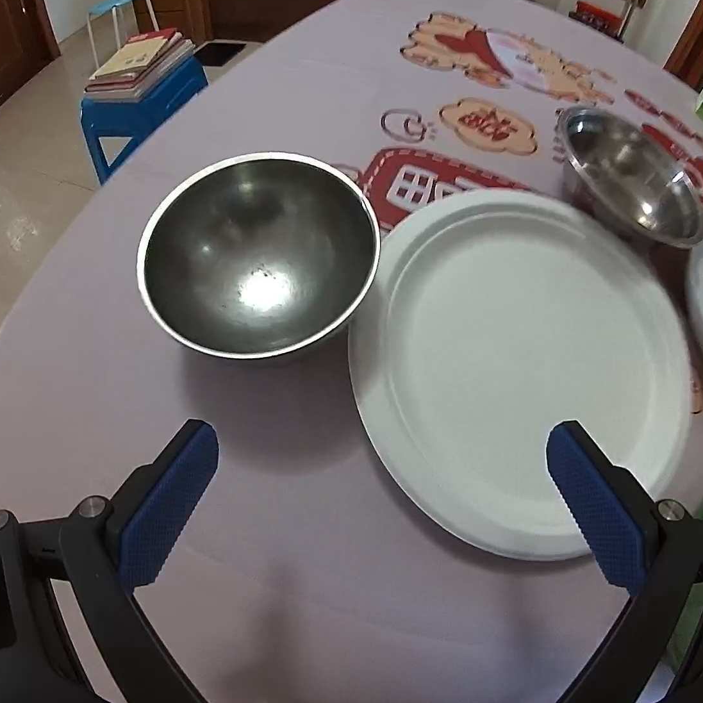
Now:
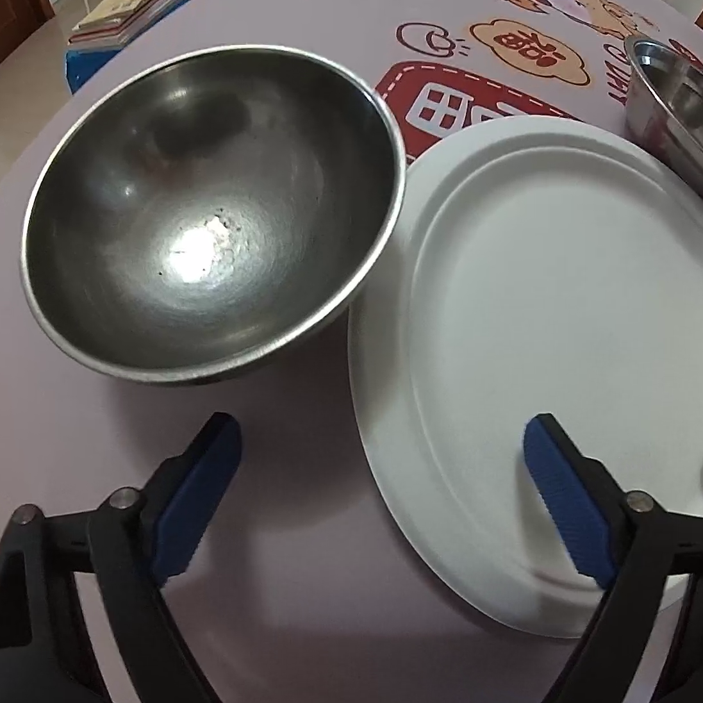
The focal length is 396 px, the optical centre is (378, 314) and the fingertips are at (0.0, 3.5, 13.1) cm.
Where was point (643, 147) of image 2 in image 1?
[572, 203]
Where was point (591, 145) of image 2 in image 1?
[527, 209]
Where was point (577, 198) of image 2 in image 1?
[512, 249]
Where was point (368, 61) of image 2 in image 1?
[359, 150]
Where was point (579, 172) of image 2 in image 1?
[516, 229]
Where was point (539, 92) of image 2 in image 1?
[491, 165]
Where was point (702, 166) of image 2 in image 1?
[618, 216]
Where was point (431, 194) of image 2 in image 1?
[402, 253]
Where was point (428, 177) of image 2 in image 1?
[401, 242]
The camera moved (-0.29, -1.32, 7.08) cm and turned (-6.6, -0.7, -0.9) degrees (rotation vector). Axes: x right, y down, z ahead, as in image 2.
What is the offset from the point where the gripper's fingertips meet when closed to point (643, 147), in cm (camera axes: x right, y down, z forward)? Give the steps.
Match in image 1: (572, 203)
Lens distortion: too large to triangulate
Estimated depth ≈ 18.7 cm
Right of the camera ≈ 16.2 cm
Down from the camera ≈ -10.3 cm
From the fingertips = (right, down, depth) - fingertips = (16.2, -10.3, 18.7) - (0.0, 3.5, 13.1) = (16.2, -13.8, 5.6) cm
Would closing now pinch that exact spot? no
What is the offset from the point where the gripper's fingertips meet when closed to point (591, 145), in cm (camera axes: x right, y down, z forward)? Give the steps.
Match in image 1: (527, 209)
Lens distortion: too large to triangulate
Estimated depth ≈ 16.2 cm
Right of the camera ≈ 10.5 cm
Down from the camera ≈ -8.3 cm
From the fingertips = (right, down, depth) - fingertips = (10.5, -8.3, 16.2) - (0.0, 3.5, 13.1) = (10.5, -11.8, 3.1) cm
Would closing now pinch that exact spot? no
